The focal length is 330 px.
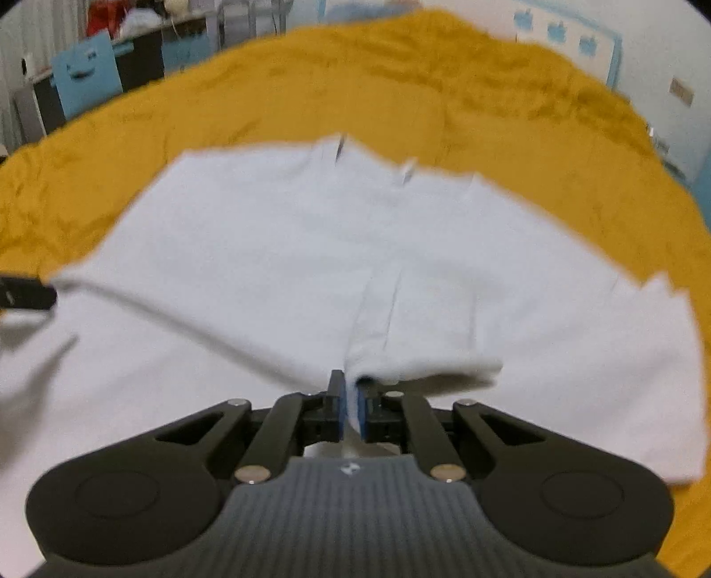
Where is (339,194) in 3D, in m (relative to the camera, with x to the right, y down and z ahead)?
(-0.012, -0.111, 0.333)

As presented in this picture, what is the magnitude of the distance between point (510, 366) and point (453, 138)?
40.7cm

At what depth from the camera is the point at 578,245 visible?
0.943 feet

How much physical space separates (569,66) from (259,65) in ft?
3.773

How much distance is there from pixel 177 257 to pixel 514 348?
0.909 feet

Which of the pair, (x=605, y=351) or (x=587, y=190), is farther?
(x=587, y=190)

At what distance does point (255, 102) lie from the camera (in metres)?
0.555

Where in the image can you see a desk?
[133,49]

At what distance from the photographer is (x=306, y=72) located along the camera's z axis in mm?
754

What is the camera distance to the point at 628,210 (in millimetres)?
359

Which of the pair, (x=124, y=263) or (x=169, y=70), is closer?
(x=124, y=263)

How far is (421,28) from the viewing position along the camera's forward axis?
0.945m

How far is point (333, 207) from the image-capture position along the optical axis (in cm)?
31.6

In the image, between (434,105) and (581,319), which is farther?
(434,105)

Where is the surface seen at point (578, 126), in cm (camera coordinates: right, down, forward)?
(60.8, -46.9, 64.2)

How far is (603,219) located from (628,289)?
5.53 inches

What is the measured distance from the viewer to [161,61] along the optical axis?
4.715 ft

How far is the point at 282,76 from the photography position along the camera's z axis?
2.380ft
